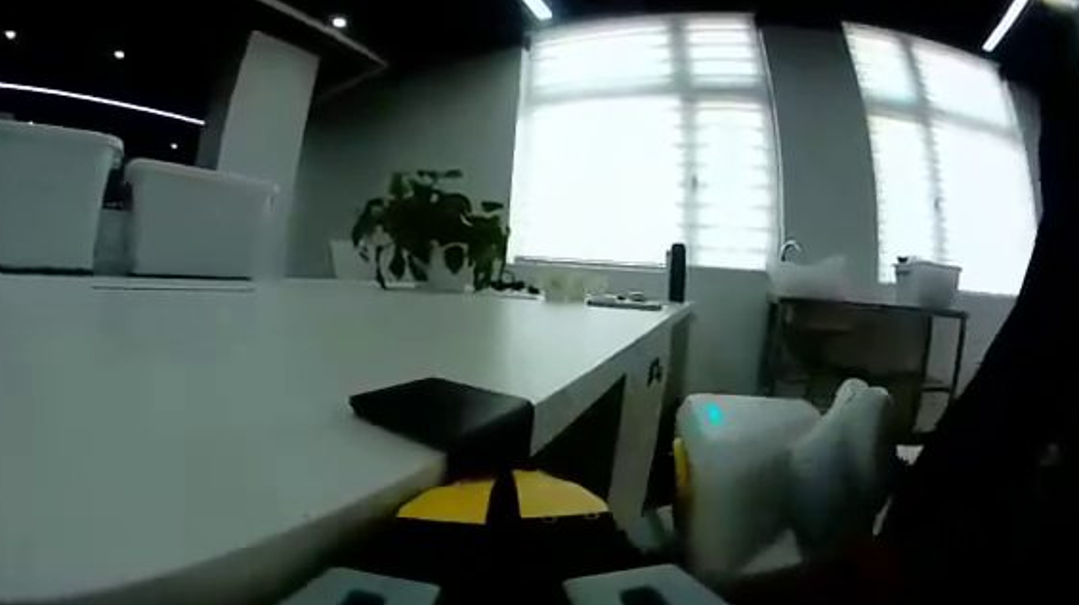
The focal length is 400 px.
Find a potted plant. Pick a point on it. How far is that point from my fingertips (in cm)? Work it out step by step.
Where the fingertips would meet: at (495, 435), depth ≈ 12.4 cm
Potted plant: at (428, 229), depth ≈ 99.4 cm
Ahead = object depth − fingertip depth = 99.4 − 12.4 = 87.0 cm
Right of the fingertips ≈ -18.4 cm
Down from the fingertips ≈ -17.6 cm
Distance = √(ahead² + right² + down²) = √(87.0² + (-18.4)² + (-17.6)²) = 90.6 cm
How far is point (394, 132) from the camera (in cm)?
330.7
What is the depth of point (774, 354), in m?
1.616
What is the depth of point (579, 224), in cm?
249.4
